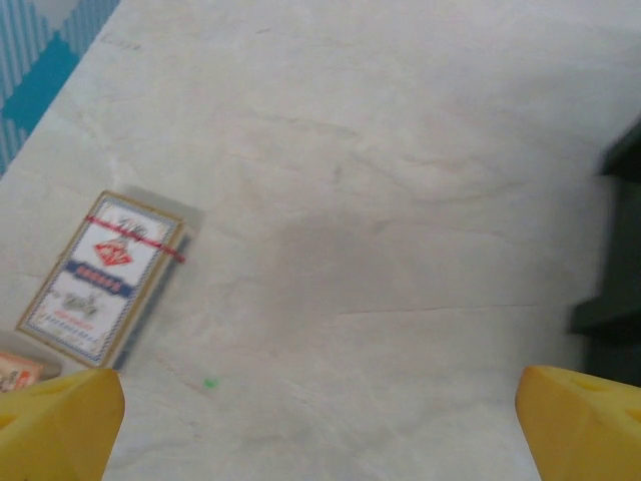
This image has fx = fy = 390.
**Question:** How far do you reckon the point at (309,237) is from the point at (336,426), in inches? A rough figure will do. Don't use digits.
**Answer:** Four inches.

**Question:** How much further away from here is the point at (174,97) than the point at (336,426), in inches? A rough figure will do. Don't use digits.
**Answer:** Three inches.

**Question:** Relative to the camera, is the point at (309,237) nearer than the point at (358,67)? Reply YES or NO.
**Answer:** YES.

